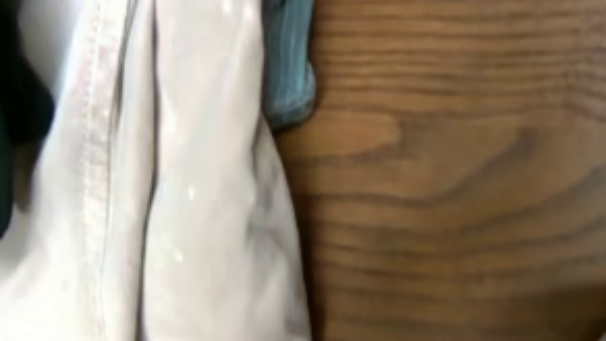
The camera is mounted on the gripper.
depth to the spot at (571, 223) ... 183 mm
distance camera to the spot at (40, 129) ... 187 mm
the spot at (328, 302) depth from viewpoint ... 212 mm
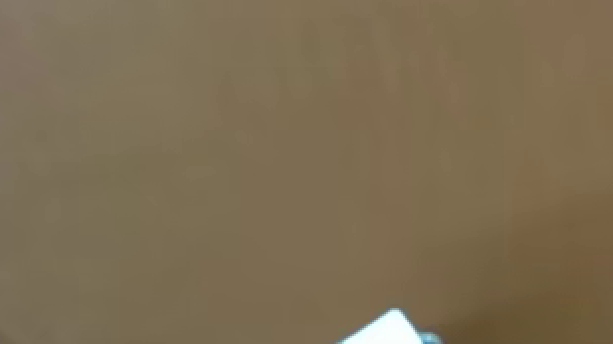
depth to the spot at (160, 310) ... 325 mm
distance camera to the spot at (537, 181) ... 299 mm
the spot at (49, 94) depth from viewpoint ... 256 mm
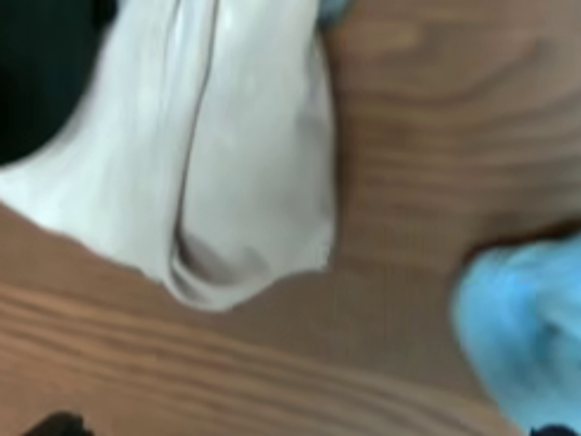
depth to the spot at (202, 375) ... 296 mm
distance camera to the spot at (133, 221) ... 252 mm
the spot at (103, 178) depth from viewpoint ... 250 mm
